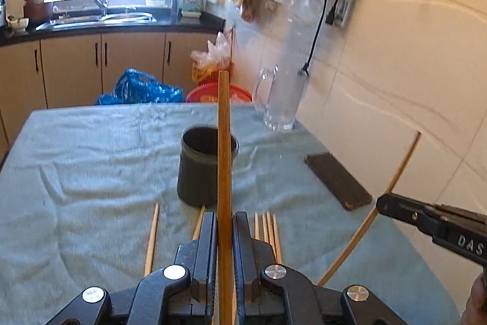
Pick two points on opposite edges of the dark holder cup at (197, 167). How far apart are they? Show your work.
Real size: about 12.1 cm
Edge pixels: (197, 126), (197, 206)
Size in pixels = 206 - 126 = 80 px
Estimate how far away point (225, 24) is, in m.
1.424
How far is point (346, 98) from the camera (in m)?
0.693
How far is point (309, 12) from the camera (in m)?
0.718
